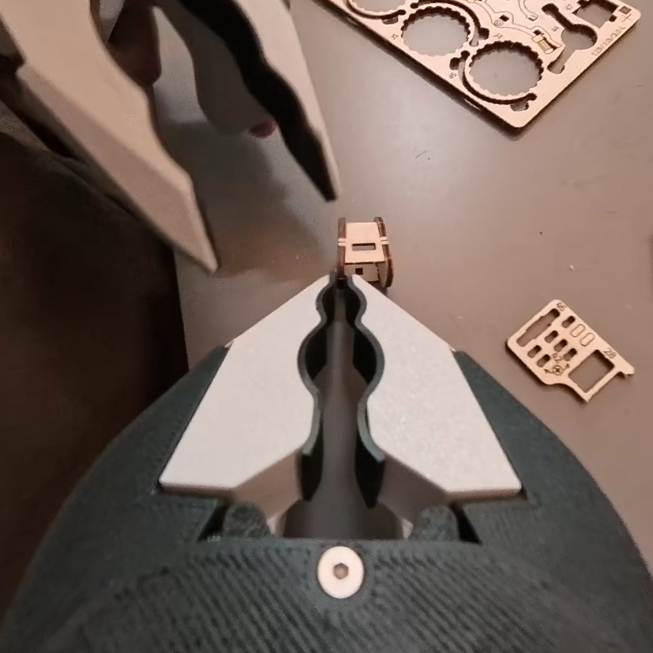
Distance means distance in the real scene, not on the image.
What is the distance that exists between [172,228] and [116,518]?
3.03 inches

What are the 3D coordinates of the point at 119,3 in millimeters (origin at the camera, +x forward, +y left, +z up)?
(131, 72, 114)

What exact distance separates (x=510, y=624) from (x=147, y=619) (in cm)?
4.4

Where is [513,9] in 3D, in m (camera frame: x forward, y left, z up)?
(0.179, -0.094, 0.160)

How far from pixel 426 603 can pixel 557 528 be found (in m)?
0.026

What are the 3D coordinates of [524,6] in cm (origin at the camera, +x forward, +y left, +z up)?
(17.8, -10.0, 16.1)

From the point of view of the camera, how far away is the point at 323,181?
0.139 metres

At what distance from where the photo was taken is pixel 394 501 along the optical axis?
7.4cm

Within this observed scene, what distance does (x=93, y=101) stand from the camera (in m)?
0.095

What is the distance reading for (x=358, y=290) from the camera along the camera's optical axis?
119 millimetres

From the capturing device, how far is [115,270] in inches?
6.92

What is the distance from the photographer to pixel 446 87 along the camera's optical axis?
0.177 meters

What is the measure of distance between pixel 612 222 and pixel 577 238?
0.016 metres

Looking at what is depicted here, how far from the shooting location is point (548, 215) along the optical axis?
6.15 inches

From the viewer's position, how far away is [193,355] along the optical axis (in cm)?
16.4

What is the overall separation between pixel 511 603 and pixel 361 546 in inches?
0.77

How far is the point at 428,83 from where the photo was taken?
179mm
